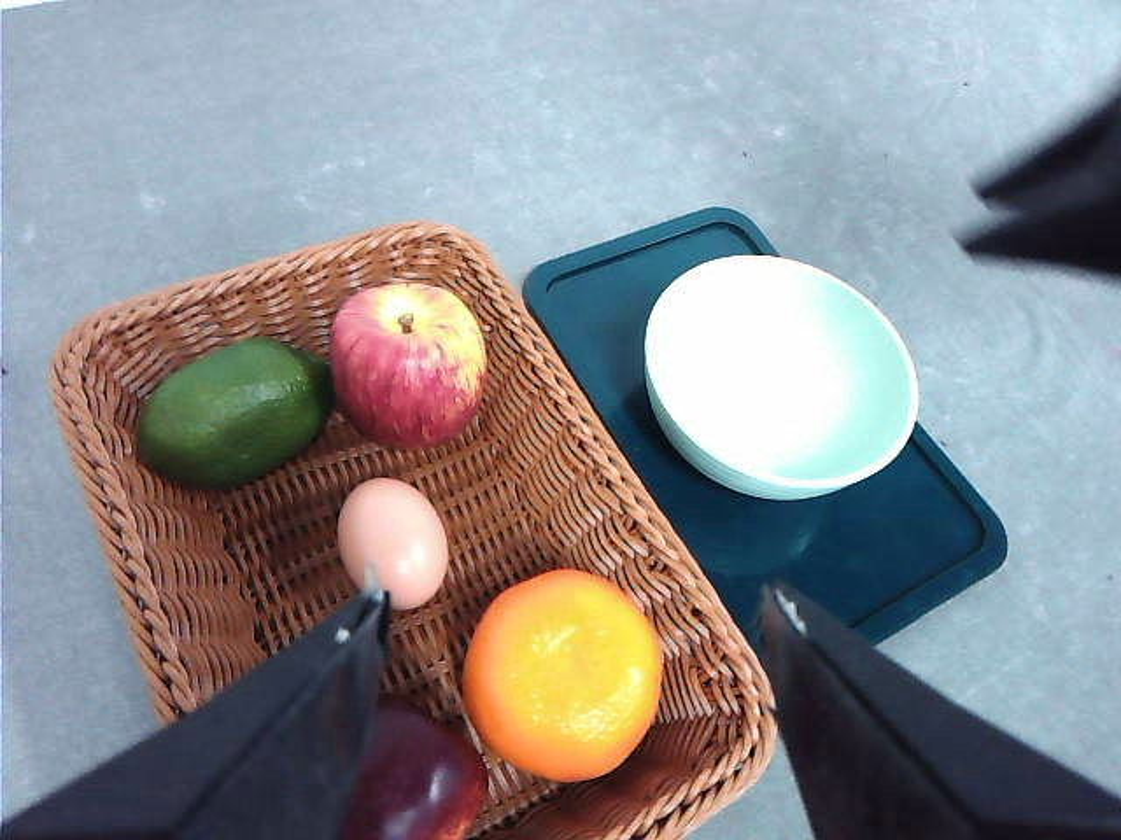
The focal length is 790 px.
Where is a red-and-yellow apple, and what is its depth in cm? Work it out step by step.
Location: (407, 363)
Edges: (408, 282), (408, 447)
Size in pixels = 447 - 282 = 165 px
True size ~ 7.6 cm
Depth = focal length * true size / size in pixels = 790 * 7.6 / 165 = 36.4 cm
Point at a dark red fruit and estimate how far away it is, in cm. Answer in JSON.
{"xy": [417, 777], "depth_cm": 26.8}
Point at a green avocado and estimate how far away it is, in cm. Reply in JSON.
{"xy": [233, 412], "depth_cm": 33.6}
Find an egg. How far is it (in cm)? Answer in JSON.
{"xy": [394, 541], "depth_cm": 32.7}
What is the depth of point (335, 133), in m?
0.516
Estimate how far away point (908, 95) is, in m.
0.626
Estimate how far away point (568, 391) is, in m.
0.365
